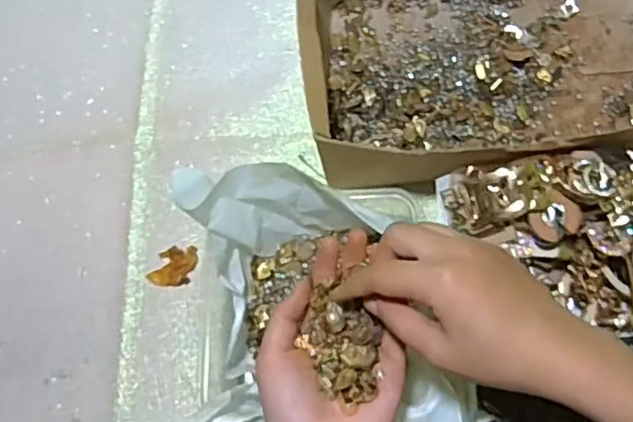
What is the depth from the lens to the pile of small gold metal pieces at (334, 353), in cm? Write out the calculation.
Opposite edges: (334, 283), (334, 400)
Actual span across the line of sight ≈ 6.9 cm
Apparent span = 400 − 283 = 117 px
Focal length ≈ 630 px
Distance from the camera = focal length × actual span ÷ apparent span = 630 × 6.9 ÷ 117 = 37.2 cm
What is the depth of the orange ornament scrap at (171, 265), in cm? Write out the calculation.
Opposite edges: (147, 280), (196, 249)
Actual span across the line of sight ≈ 5.0 cm
Apparent span = √((196 − 147)² + (280 − 249)²) = 58 px
Distance from the camera = focal length × actual span ÷ apparent span = 630 × 5.0 ÷ 58 = 54.3 cm
